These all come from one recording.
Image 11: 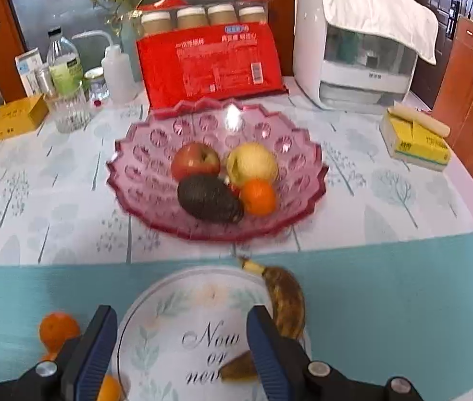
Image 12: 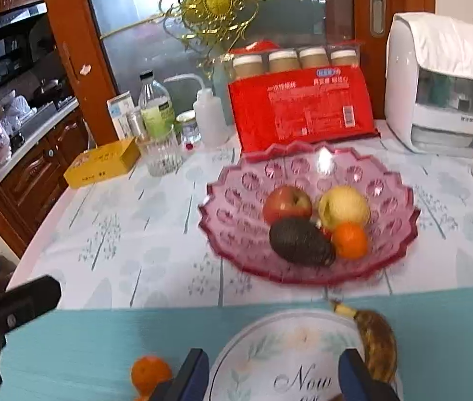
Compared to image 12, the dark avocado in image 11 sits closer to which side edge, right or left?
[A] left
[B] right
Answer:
[A] left
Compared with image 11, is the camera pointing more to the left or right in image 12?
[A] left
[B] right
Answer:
[A] left
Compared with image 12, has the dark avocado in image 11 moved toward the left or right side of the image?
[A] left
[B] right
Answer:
[A] left
